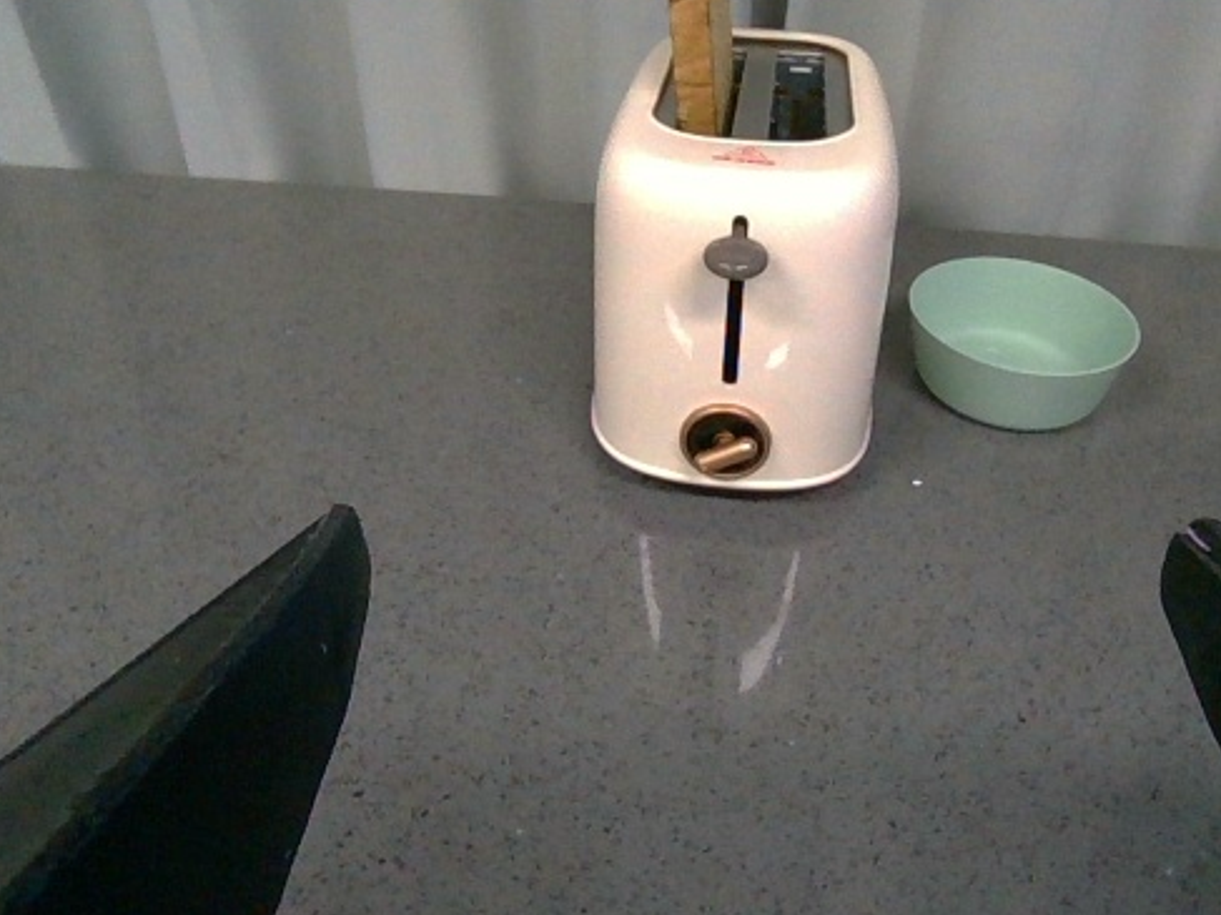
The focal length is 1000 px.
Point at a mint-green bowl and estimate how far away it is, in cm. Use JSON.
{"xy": [1024, 347], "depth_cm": 57.9}
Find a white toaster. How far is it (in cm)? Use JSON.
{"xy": [745, 241], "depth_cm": 37.1}
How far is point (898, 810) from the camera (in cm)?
33.1
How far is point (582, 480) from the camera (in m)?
0.47
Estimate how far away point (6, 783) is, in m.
0.06
